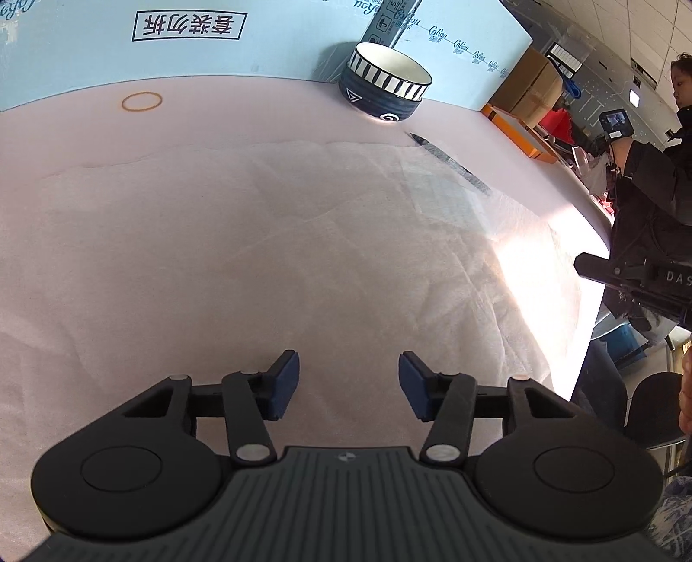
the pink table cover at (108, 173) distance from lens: 18.0 cm
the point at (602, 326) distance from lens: 71.6 cm
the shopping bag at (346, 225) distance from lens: 24.7 cm
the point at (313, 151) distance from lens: 28.8 cm
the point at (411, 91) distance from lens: 34.7 cm
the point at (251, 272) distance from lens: 18.9 cm
